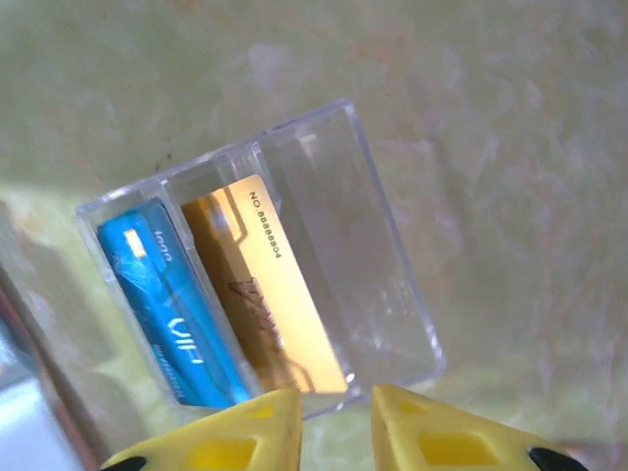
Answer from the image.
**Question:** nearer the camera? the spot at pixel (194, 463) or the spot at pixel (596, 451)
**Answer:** the spot at pixel (194, 463)

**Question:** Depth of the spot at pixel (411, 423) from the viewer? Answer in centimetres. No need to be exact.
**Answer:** approx. 7 centimeters

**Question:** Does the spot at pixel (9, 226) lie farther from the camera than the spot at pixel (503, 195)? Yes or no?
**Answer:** no

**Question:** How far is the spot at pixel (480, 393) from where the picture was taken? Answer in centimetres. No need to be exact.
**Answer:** approx. 23 centimeters

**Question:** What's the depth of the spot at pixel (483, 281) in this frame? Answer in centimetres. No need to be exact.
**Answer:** approx. 22 centimeters

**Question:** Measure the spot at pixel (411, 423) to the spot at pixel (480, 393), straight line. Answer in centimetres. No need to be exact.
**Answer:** approx. 18 centimeters

